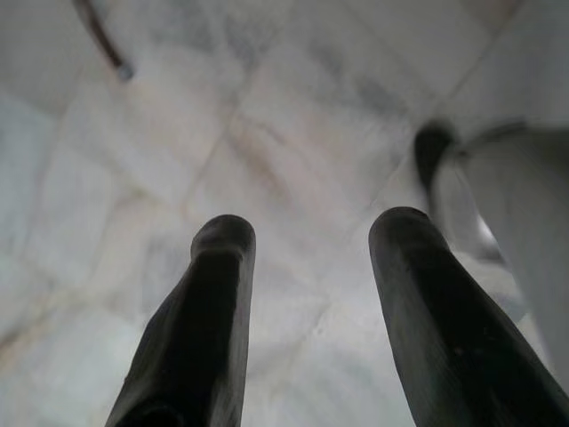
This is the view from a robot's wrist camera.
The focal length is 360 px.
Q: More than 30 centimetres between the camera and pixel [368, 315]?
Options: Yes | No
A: Yes
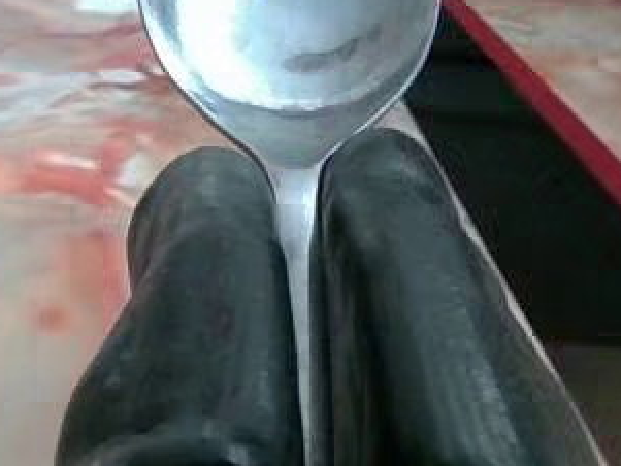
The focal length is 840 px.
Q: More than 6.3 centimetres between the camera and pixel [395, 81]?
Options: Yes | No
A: Yes
